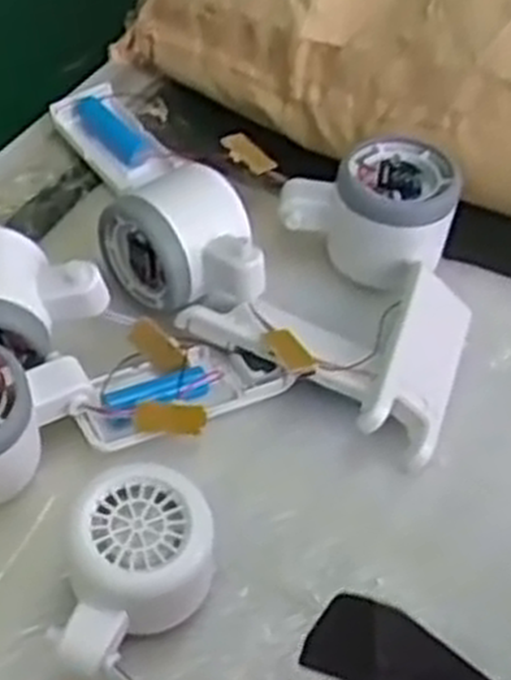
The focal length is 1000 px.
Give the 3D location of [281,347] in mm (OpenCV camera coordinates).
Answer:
(11, 5, 461)

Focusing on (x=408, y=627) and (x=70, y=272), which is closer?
(x=408, y=627)

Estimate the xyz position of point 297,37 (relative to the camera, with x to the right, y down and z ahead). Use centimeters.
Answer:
(2.0, -15.3, 55.5)

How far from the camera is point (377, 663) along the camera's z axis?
0.292 metres

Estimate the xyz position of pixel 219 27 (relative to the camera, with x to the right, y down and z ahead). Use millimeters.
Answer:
(-21, -162, 567)

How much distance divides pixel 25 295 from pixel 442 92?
23.7 centimetres

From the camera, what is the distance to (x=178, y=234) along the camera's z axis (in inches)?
18.21

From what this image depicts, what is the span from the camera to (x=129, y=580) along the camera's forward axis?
0.363 metres

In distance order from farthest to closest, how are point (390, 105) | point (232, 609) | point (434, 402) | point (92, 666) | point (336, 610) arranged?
point (390, 105) → point (434, 402) → point (232, 609) → point (92, 666) → point (336, 610)

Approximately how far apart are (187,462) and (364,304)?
0.439 ft

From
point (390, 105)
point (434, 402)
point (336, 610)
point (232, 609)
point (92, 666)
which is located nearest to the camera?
point (336, 610)

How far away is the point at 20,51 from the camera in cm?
71.1

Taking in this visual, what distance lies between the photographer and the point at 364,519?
429mm

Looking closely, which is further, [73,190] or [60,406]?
[73,190]

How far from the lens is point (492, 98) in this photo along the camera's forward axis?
1.731 ft

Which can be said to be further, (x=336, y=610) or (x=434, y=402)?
(x=434, y=402)

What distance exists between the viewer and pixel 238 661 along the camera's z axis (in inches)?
15.58

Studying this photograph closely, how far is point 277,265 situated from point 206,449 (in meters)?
0.138

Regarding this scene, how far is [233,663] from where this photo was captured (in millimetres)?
396

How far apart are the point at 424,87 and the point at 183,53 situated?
13.5 centimetres

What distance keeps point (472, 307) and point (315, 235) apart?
0.088 m

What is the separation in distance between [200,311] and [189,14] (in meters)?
0.182

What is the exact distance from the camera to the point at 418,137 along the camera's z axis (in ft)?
1.785
